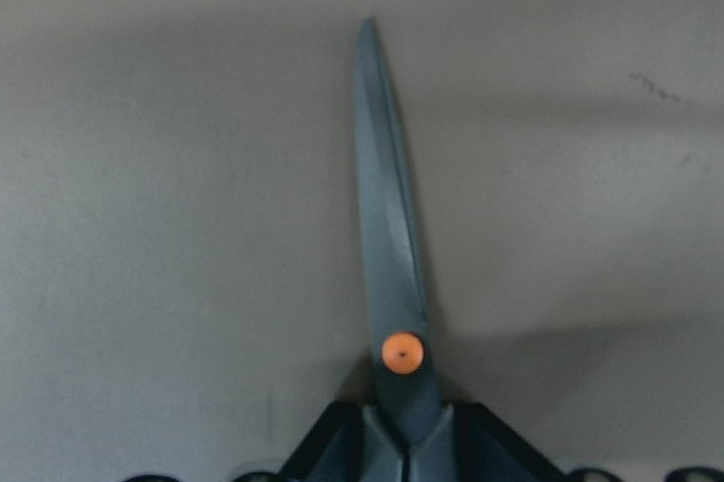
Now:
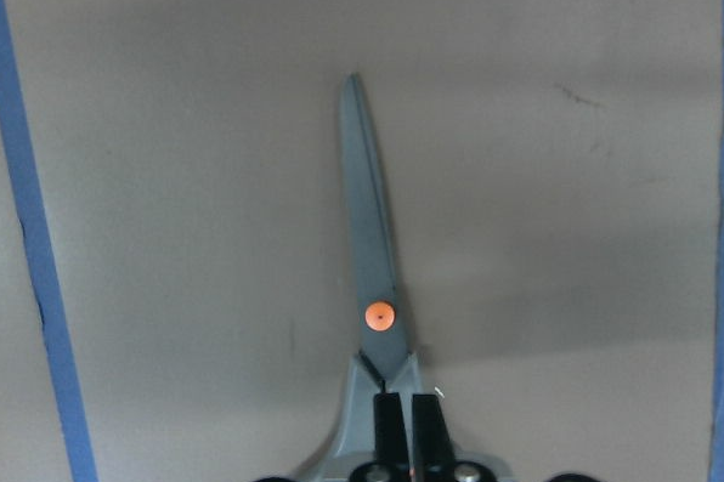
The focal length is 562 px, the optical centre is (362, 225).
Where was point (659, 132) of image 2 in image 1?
out of view
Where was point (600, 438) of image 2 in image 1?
out of view
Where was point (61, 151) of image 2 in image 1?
out of view
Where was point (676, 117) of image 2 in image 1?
out of view
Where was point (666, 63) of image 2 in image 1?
out of view
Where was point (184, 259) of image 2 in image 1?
[123, 303]
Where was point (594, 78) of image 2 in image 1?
[685, 66]
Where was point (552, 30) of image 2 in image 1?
[629, 2]
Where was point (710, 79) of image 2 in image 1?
out of view
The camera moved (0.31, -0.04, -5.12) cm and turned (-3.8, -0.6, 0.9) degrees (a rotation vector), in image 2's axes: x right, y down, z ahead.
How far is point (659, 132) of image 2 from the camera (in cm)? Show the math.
In image 1: out of view, so can't triangulate
Depth: about 18.5 cm
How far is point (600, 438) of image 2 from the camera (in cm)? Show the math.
In image 1: out of view, so can't triangulate
Depth: about 20.4 cm
